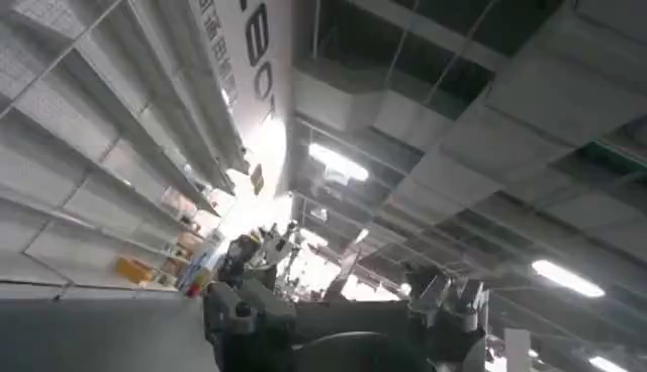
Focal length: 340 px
camera-to-point (235,48) distance:
3.05 metres
point (287,73) camera distance:
4.59 metres
depth of point (218,32):
2.71 metres
far object point (251,27) vs point (281,54):
Point (281,54)
